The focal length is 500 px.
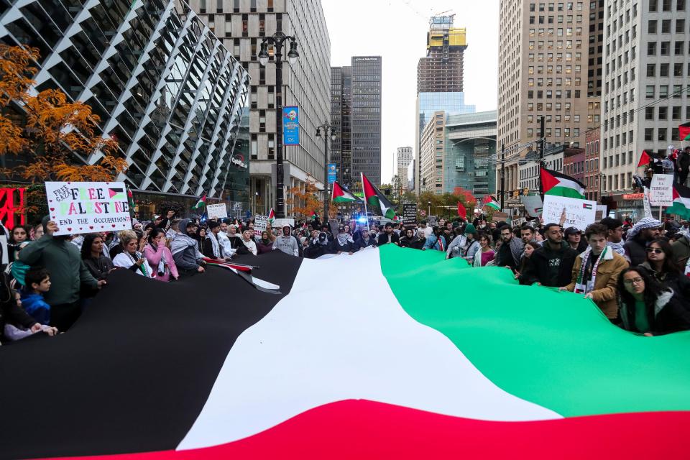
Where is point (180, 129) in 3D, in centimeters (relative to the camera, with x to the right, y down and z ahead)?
(-1742, -1064, 5347)

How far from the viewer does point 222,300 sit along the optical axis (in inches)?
295

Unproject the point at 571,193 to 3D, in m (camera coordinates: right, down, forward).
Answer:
(5.49, -0.88, 12.20)

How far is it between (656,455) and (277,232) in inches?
558

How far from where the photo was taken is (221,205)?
63.1ft

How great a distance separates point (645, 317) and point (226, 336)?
14.8ft

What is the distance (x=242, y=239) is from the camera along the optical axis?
47.2 feet

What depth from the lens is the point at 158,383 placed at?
429cm

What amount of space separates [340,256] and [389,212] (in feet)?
12.7

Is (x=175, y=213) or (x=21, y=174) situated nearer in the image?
(x=175, y=213)

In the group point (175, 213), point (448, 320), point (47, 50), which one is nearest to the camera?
point (448, 320)

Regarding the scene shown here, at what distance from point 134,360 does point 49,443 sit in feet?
3.63

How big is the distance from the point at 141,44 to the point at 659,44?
69073 millimetres

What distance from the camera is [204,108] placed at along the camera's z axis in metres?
58.7

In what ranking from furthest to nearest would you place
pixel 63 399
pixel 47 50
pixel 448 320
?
1. pixel 47 50
2. pixel 448 320
3. pixel 63 399

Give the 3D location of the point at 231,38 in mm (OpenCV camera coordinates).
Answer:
(-17094, -28741, 75625)

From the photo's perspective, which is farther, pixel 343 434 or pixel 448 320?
pixel 448 320

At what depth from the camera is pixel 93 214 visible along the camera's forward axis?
8.02m

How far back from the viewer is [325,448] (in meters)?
3.36

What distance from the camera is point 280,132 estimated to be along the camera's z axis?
1756 cm

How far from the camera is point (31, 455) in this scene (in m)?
3.42

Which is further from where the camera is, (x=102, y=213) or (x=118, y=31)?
(x=118, y=31)

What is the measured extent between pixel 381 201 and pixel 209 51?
49.1 m
